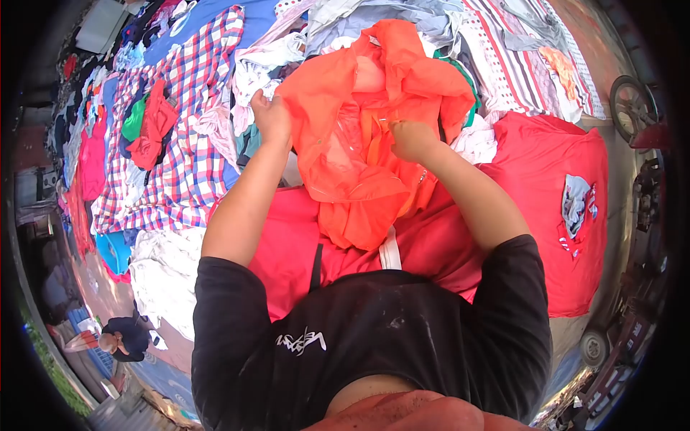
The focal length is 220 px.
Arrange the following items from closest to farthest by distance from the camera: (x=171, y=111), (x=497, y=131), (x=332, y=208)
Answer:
(x=332, y=208) → (x=497, y=131) → (x=171, y=111)

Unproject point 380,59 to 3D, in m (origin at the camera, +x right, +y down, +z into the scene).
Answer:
(0.104, -0.383, 0.484)

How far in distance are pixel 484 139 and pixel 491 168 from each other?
35.9cm

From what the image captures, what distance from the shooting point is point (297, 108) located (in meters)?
0.433

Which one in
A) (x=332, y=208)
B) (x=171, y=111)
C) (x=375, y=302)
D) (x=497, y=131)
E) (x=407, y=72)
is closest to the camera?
(x=375, y=302)

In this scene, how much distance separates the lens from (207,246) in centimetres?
31.5

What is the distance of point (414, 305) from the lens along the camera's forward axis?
291 mm

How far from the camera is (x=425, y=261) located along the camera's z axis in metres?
0.414

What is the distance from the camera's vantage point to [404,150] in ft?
1.290

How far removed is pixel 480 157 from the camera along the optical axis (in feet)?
2.108

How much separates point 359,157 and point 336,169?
0.132 metres

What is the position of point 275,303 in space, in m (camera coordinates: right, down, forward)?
(-0.138, 0.209, 0.420)

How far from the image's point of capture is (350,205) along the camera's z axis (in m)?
0.546

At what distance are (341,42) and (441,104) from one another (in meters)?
0.372

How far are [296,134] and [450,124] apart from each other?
0.411 meters

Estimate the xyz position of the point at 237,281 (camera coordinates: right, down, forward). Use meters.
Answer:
(-0.159, 0.118, 0.299)

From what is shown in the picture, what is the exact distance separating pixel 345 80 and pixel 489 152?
587 mm

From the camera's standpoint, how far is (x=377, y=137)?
57.0 cm

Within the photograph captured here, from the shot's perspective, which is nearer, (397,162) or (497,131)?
(397,162)

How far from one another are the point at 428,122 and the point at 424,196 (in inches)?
7.78

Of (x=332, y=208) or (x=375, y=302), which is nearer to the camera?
(x=375, y=302)

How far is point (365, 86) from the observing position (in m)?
0.486
